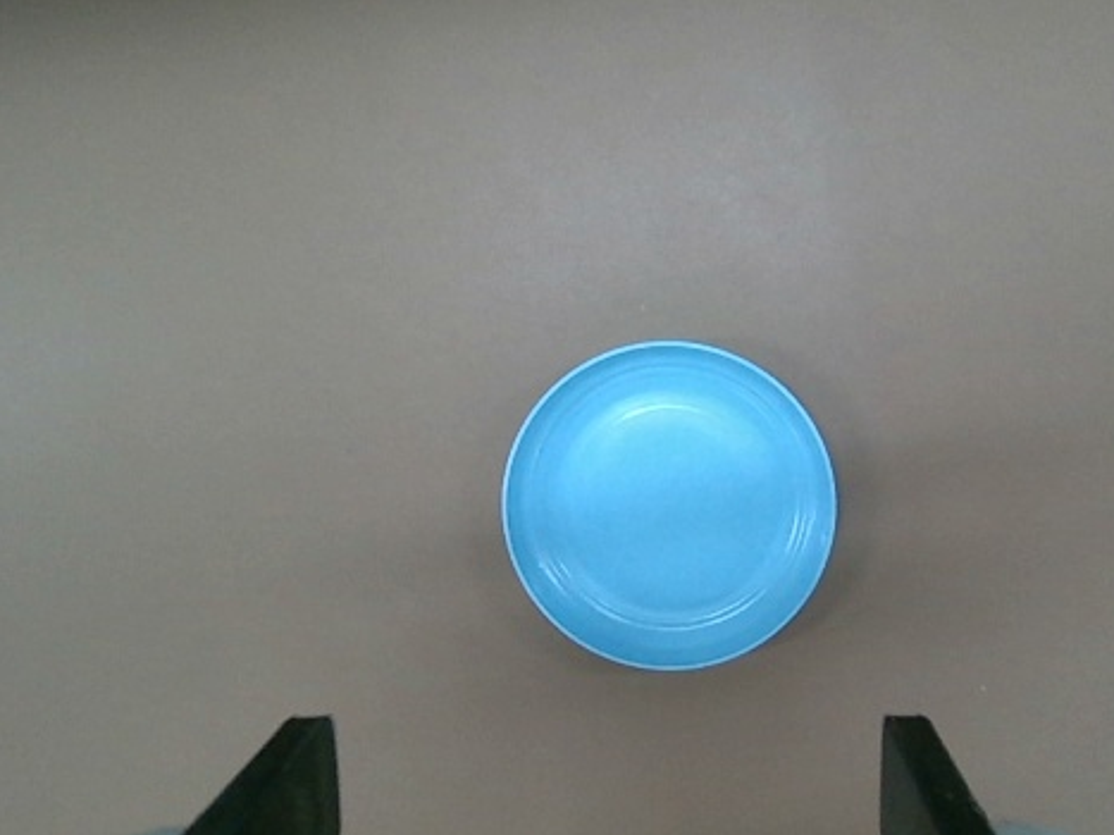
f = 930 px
Test: the blue plate width greater than 10 cm?
yes
